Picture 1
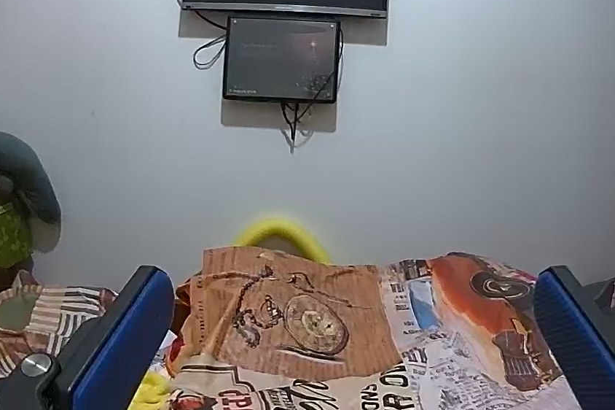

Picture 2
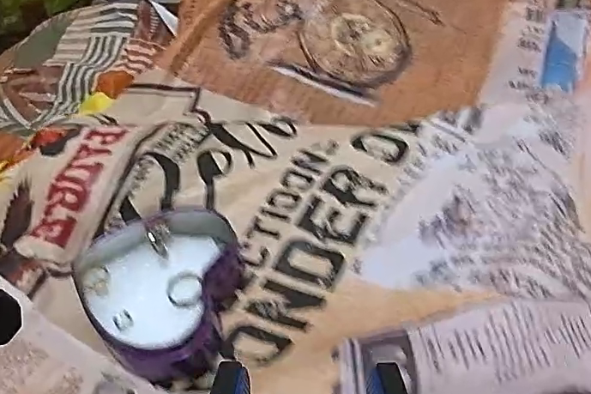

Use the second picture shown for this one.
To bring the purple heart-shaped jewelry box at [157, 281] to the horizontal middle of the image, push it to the right.
